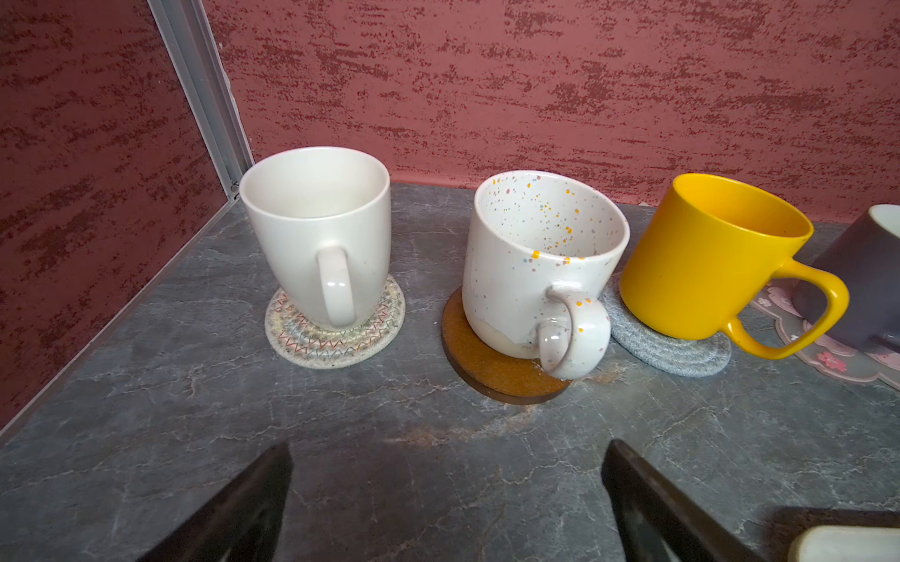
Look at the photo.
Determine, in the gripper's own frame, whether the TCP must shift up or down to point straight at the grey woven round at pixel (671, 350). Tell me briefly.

It's down.

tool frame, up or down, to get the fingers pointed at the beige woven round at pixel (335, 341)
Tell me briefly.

Move the gripper down.

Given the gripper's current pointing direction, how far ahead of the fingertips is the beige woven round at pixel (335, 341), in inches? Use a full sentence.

The gripper's remaining advance to be level with the beige woven round at pixel (335, 341) is 4.9 in.

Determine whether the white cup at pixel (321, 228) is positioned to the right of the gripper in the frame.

No.

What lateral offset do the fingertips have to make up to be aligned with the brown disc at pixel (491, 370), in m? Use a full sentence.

The side-to-side move that centers the gripper on the brown disc at pixel (491, 370) is 0.031 m to the right.

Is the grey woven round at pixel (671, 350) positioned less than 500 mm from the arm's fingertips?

Yes.

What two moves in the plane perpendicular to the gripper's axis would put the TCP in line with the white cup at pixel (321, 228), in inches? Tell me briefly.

Move 2.5 in to the left and 1.5 in up.

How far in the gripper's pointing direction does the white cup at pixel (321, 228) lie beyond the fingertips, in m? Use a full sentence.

Only counting the approach direction, the white cup at pixel (321, 228) is forward of the fingertip plane by 0.090 m.

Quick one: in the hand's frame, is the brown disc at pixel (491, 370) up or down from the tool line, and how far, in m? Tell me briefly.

It's 0.063 m down in the gripper's frame.

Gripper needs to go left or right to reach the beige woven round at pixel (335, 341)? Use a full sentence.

To reach the beige woven round at pixel (335, 341), the hand has to go left.

